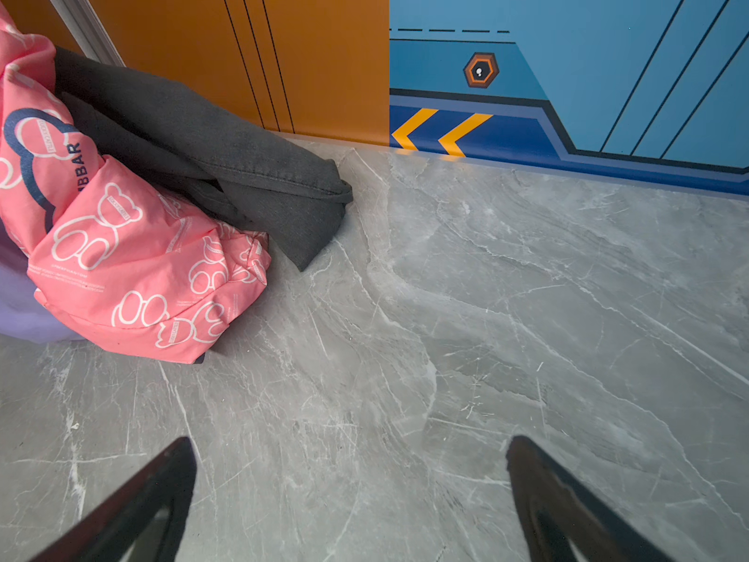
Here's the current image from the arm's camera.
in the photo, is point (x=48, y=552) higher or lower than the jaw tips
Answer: Lower.
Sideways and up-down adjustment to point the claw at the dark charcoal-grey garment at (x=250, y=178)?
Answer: 11.0 cm left, then 1.5 cm up.
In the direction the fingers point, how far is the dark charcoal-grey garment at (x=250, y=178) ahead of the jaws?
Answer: About 30.5 cm.
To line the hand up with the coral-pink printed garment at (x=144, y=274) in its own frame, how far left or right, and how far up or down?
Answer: 18.4 cm left, then 4.3 cm down.
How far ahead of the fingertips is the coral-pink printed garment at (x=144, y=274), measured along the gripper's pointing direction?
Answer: About 19.4 cm.
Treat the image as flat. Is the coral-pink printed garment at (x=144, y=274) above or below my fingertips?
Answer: Above.
